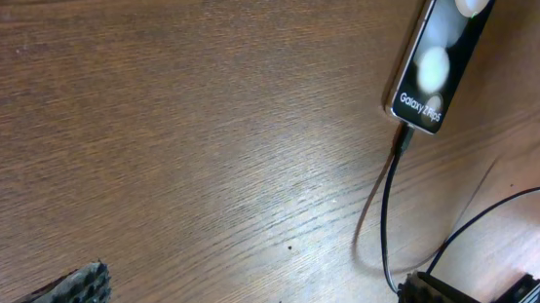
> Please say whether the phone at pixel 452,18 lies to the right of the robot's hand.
Yes.
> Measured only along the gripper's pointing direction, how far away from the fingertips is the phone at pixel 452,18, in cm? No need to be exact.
Still 19 cm.
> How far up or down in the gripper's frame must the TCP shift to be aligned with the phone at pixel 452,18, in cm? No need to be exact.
Move 7 cm up.
